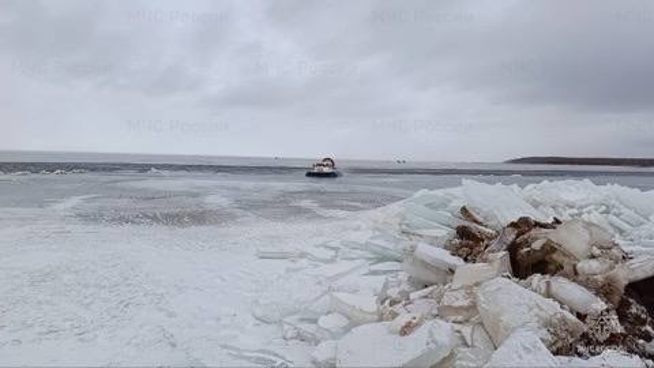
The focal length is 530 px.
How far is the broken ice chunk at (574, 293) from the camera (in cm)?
358.4
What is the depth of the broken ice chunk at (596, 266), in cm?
400.4
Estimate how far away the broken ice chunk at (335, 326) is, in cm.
392.8
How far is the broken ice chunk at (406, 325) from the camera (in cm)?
350.4
